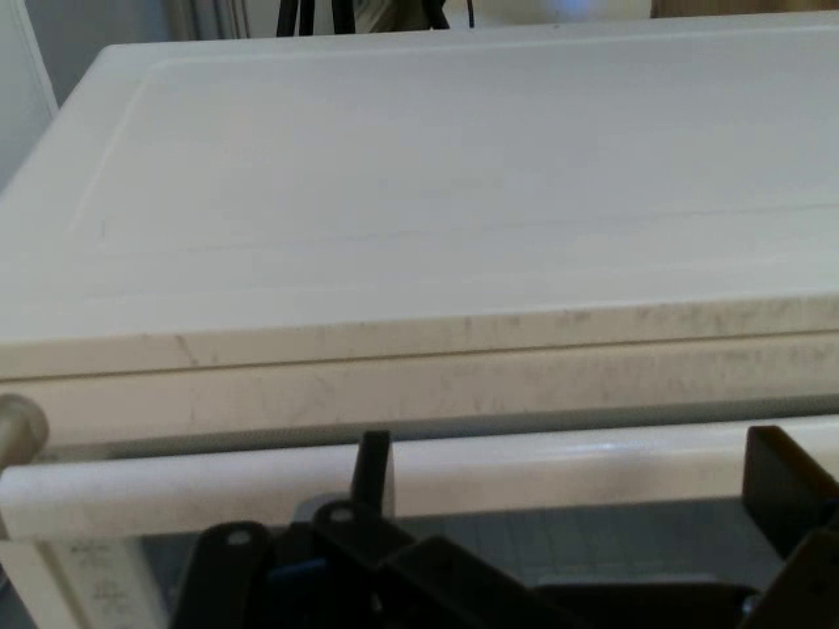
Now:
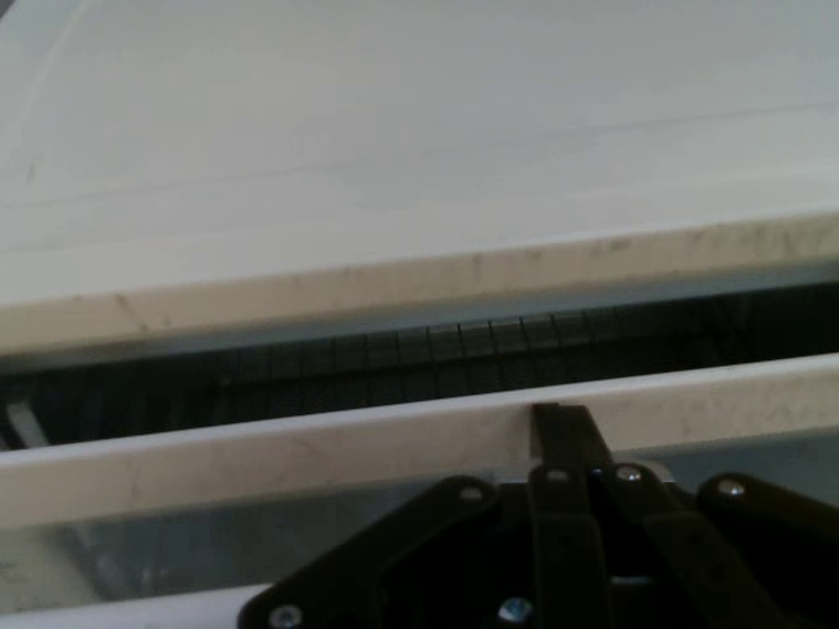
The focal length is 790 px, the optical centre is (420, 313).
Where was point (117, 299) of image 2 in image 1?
[176, 338]
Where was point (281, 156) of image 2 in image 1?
[311, 228]
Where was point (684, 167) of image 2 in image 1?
[640, 256]
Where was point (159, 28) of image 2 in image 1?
[207, 110]
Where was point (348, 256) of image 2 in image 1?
[364, 313]
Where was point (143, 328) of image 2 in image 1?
[195, 363]
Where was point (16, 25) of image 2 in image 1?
[82, 98]
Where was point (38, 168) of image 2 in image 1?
[108, 227]
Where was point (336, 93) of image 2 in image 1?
[358, 177]
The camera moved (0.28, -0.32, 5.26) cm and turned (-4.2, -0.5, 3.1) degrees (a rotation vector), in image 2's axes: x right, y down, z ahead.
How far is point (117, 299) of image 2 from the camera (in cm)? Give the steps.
In image 1: (176, 338)
Lens distortion: small
Corrected for the turn = (176, 338) rotated by (4.2, 0.5, -3.1) degrees = (184, 293)
Parallax in x = 184 − 117 = 67 px
Pixels from centre = 184 − 420 = -236 px
Depth = (focal length × move right − pixels from centre × move ahead) / parallax = (790 × 0.28 − (-236) × 5.26) / 67 = (221.2 − (-1241.36)) / 67 = 1462.56 / 67 = 21.8 cm
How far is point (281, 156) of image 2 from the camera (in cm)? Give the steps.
In image 1: (311, 228)
Lens distortion: small
Corrected for the turn = (311, 228) rotated by (4.2, 0.5, -3.1) degrees = (311, 175)
Parallax in x = 311 − 281 = 30 px
Pixels from centre = 311 − 420 = -109 px
Depth = (focal length × move right − pixels from centre × move ahead) / parallax = (790 × 0.28 − (-109) × 5.26) / 30 = (221.2 − (-573.34)) / 30 = 794.54 / 30 = 26.5 cm
